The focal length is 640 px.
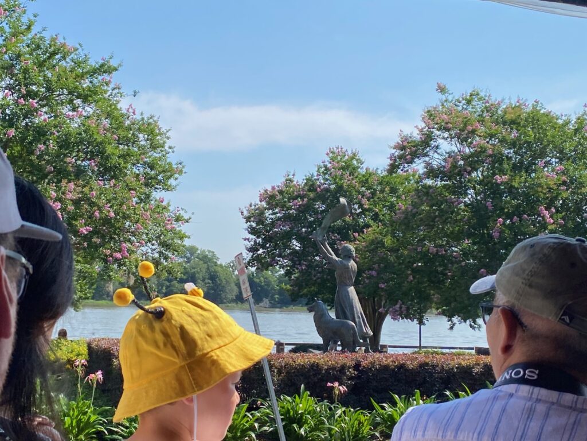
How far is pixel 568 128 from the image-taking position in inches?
680

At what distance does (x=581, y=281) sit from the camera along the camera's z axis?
179 centimetres

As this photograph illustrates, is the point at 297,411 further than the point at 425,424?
Yes

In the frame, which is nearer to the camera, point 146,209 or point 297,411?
point 297,411

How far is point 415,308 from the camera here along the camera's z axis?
72.5ft

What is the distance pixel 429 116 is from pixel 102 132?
30.7 ft

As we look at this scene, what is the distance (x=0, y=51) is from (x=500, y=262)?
1298cm

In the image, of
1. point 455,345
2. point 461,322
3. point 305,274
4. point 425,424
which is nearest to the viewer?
point 425,424

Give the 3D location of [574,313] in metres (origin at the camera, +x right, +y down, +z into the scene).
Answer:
(0.75, 0.25, 1.71)

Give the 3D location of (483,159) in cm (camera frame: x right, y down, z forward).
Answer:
(519, -165, 1756)

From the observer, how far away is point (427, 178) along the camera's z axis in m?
18.7

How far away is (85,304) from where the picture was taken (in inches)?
938

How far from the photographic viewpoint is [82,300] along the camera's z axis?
19000mm

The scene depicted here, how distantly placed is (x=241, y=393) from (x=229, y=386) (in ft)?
20.2

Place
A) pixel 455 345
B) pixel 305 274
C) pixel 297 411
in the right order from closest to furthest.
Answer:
pixel 297 411
pixel 305 274
pixel 455 345

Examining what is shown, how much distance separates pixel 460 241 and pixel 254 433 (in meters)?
12.6

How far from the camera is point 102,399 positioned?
30.7 feet

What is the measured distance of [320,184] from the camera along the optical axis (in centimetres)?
2758

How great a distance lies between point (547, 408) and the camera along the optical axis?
163 centimetres

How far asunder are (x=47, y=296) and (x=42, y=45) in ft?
51.2

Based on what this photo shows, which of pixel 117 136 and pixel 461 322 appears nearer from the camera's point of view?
pixel 117 136

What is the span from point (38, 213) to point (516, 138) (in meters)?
17.7

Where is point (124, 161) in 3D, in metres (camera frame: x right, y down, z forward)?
(-4.23, -1.49, 16.11)
